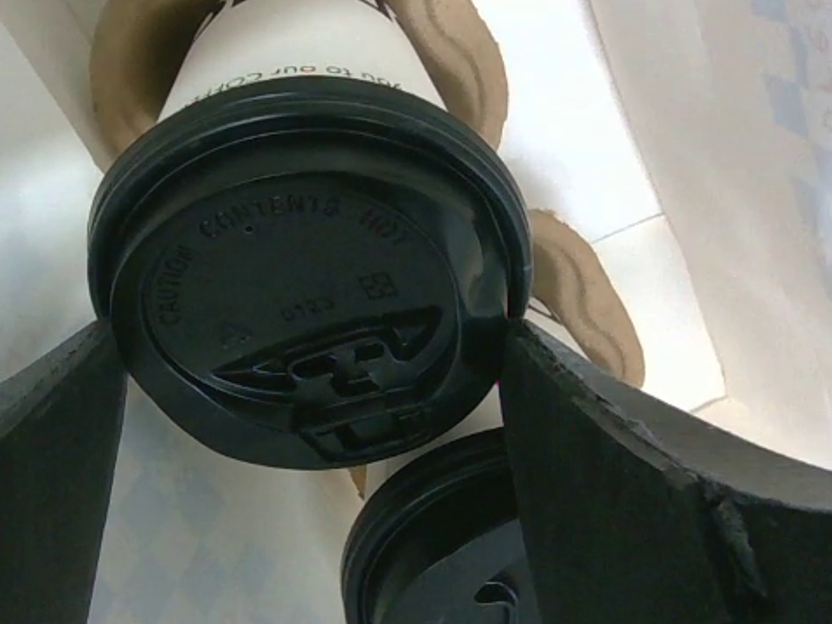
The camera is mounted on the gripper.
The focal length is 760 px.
Input: Camera-to-black lid located at (311, 227) range? Reply in plain English.
Output: 13.4 cm.
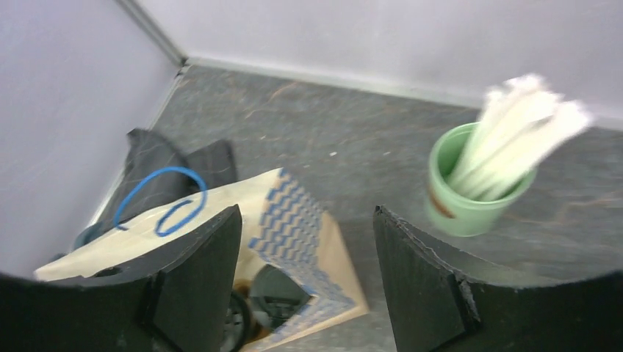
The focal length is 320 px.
Input: Camera-to-blue-and-white checked paper bag located at (292, 241) range? Reply in plain English.
Output: 31.5 cm.
